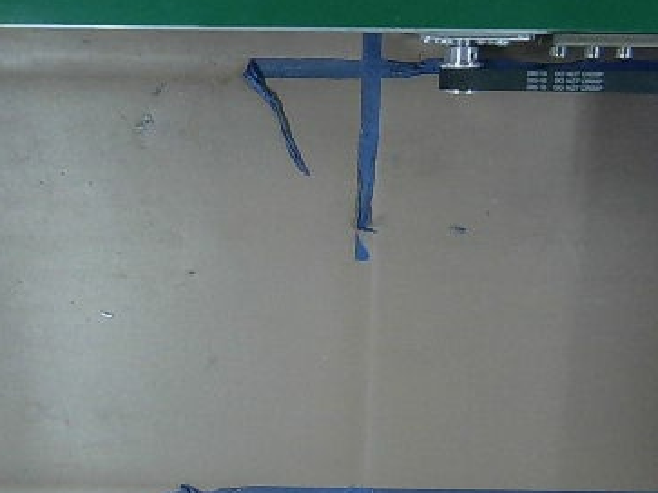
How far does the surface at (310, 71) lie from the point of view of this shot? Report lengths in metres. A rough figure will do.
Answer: Roughly 0.43 metres
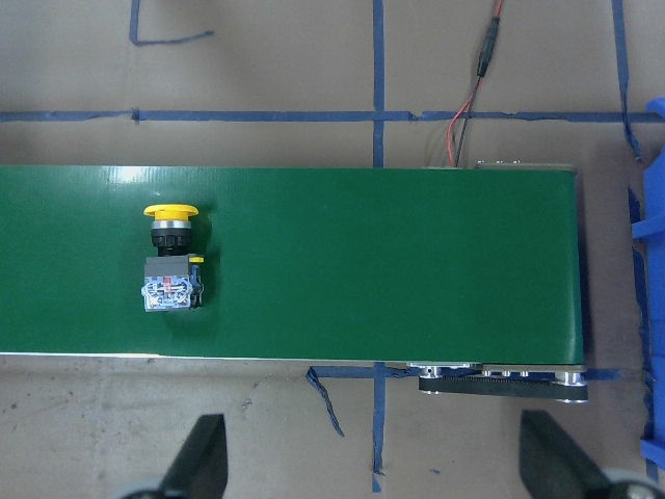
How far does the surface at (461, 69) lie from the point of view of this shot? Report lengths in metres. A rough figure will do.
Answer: Roughly 0.47 metres
